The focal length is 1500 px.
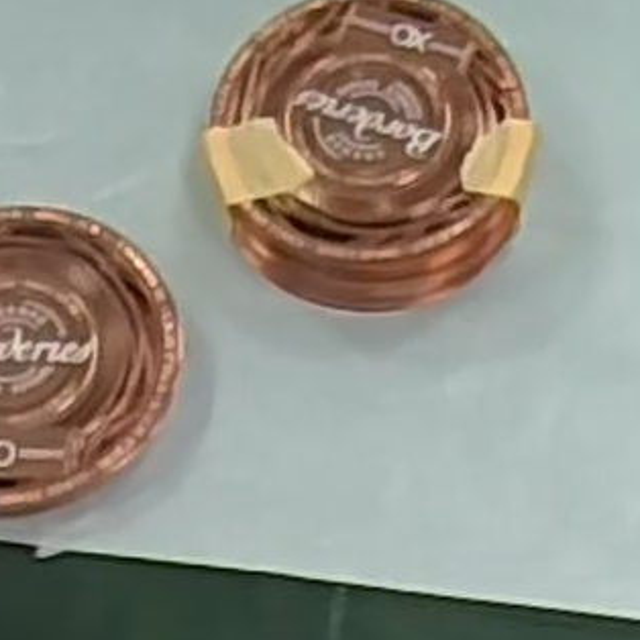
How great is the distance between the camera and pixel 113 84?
0.314 m

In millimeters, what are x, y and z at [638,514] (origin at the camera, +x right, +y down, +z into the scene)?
(58, 36, 270)

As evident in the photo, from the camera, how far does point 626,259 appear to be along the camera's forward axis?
29.6 cm

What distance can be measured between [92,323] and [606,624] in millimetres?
109

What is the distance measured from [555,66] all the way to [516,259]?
0.156 feet

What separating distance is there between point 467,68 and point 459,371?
0.060 m

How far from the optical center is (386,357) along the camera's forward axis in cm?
28.5

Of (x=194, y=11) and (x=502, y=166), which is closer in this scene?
(x=502, y=166)

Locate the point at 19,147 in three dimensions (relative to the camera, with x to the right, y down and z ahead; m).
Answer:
(-0.061, -0.035, 0.307)

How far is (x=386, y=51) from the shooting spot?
0.294 metres

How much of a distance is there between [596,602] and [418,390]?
2.03 inches

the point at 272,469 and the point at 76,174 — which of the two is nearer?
the point at 272,469

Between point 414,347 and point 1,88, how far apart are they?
0.337 feet

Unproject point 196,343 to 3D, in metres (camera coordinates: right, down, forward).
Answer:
(-0.023, 0.005, 0.287)

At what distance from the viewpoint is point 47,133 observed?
1.014ft

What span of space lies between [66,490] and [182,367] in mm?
32

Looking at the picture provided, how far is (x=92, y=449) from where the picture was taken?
0.893 ft

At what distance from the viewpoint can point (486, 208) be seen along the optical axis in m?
0.280

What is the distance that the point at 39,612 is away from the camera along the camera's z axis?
0.264 meters

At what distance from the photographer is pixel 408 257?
27.6 centimetres

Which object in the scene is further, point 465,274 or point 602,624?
point 465,274
